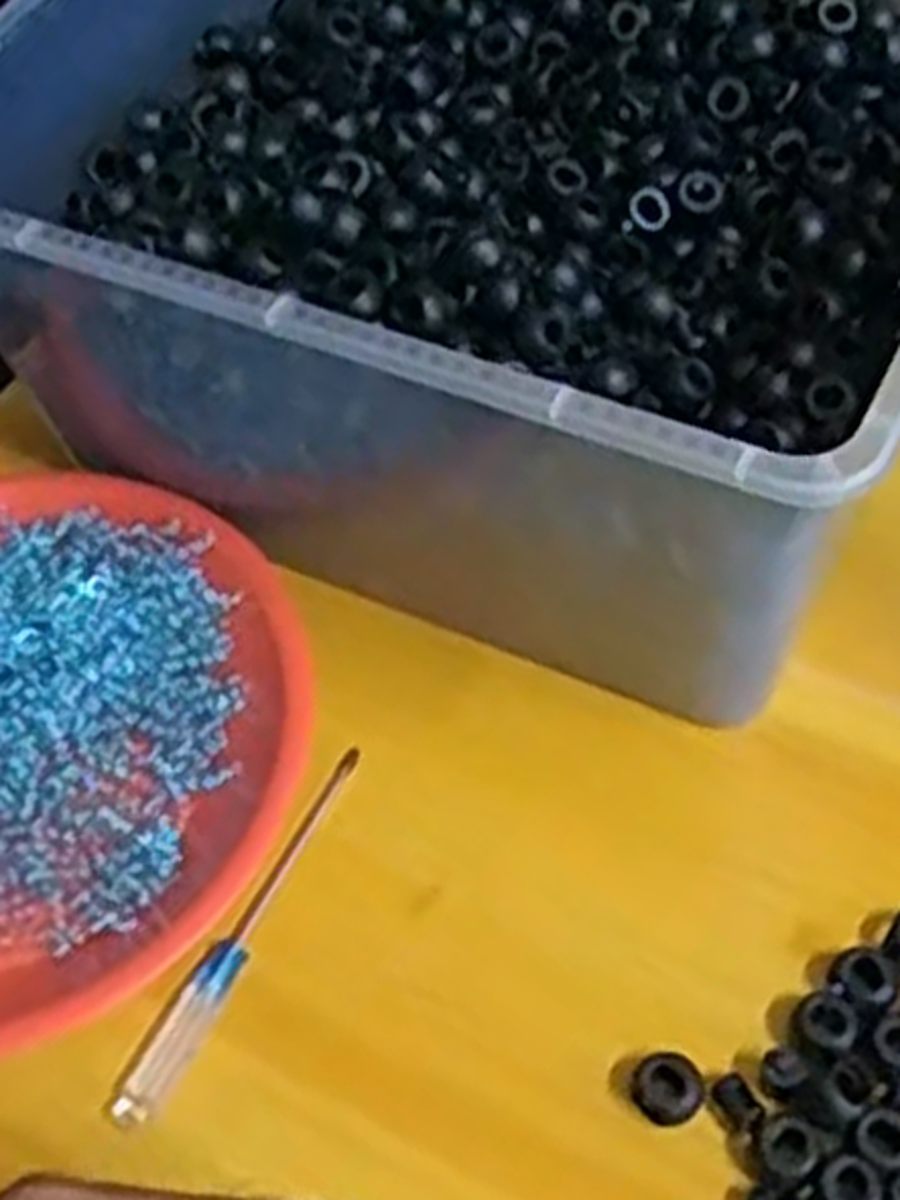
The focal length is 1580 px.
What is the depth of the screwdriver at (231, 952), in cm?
43.8
